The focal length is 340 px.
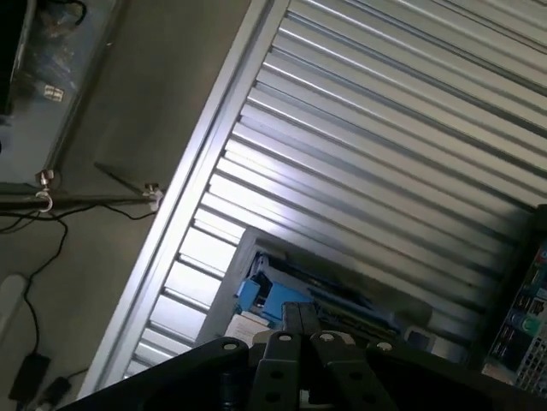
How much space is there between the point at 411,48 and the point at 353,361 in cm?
35.7

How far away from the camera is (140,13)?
3.864 ft

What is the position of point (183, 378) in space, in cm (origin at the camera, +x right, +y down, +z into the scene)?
(-2.3, 4.4, 8.6)

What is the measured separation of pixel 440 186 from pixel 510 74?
0.455 ft

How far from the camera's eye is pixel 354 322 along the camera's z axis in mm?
205

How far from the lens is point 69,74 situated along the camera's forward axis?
40.37 inches

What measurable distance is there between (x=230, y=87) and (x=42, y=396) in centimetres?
141.1

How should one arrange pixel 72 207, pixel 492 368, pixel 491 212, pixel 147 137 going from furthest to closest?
pixel 147 137
pixel 72 207
pixel 491 212
pixel 492 368

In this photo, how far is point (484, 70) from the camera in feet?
1.151

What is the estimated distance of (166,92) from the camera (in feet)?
3.864

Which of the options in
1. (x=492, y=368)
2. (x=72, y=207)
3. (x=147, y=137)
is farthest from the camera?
(x=147, y=137)

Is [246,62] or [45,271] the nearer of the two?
[246,62]

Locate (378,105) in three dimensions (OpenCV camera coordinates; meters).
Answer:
(0.111, -0.109, 0.352)

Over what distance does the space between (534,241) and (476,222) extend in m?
0.055

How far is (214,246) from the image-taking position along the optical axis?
35.5 centimetres

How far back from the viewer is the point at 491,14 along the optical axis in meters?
0.350

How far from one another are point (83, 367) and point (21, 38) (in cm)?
108.4

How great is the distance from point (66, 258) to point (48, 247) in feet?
0.252

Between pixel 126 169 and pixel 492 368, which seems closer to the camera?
pixel 492 368

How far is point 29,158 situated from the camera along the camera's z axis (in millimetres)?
1030

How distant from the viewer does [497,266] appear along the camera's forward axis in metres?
0.355

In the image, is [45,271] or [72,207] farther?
[45,271]

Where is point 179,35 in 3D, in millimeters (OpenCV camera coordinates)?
(-328, -612, 1176)
